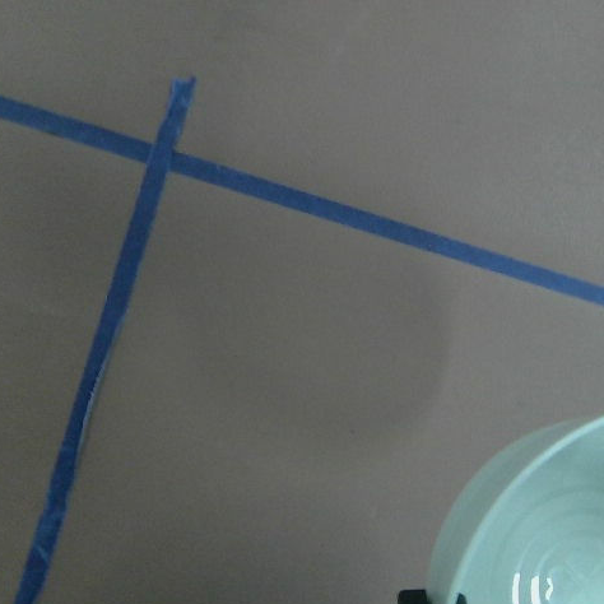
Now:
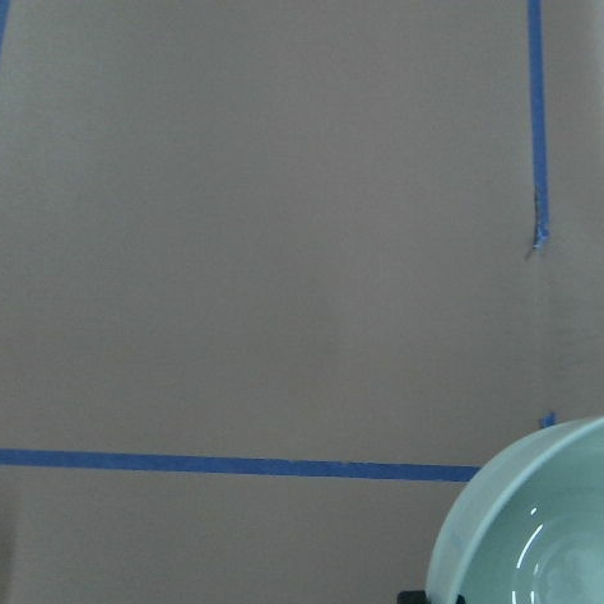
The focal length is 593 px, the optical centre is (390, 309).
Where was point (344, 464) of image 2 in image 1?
out of view
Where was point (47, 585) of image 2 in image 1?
out of view
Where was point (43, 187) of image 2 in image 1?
out of view
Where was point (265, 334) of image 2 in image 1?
out of view
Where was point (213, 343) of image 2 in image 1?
out of view
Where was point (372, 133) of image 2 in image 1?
out of view
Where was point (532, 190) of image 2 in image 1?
out of view
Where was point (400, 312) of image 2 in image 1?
out of view
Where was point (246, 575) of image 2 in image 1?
out of view
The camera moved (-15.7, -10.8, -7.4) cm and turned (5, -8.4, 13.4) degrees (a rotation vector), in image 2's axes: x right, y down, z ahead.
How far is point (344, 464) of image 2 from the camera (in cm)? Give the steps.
In image 1: out of view, so can't triangulate
Estimated depth ≈ 38.0 cm
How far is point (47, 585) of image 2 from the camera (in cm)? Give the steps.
In image 1: out of view, so can't triangulate
Estimated depth ≈ 35.7 cm
